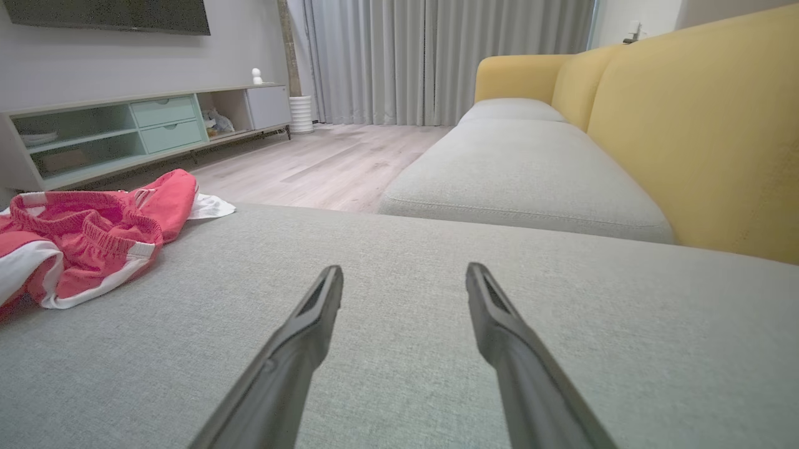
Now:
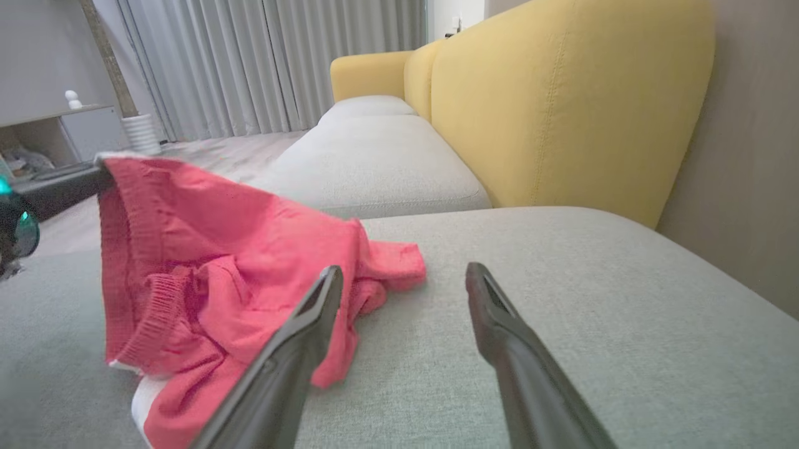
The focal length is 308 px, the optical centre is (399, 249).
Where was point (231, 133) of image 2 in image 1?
[371, 121]
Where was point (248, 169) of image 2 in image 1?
[382, 156]
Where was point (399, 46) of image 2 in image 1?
[555, 49]
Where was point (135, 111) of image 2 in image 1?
[299, 92]
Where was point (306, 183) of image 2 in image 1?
[465, 180]
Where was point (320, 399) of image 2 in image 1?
hidden
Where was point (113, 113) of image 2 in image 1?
[284, 91]
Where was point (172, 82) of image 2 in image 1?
[332, 69]
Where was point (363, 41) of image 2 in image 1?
[516, 42]
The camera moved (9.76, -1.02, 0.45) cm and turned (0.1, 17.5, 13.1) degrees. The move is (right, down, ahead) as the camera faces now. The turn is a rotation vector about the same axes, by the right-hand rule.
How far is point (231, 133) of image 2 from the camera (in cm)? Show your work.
Same point in image 1: (371, 121)
Lens distortion: small
Without the rotation = (371, 121) rotated by (-0.1, -17.5, -13.1) degrees = (239, 131)
Parallax in x = 239 - 231 = 8 px, too small to triangulate
Estimated depth ≈ 342.1 cm
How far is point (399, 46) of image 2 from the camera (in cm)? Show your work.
Same point in image 1: (555, 49)
Lens distortion: small
Without the rotation = (555, 49) rotated by (-0.1, -17.5, -13.1) degrees = (407, 47)
Parallax in x = 407 - 399 = 8 px, too small to triangulate
Estimated depth ≈ 314.7 cm
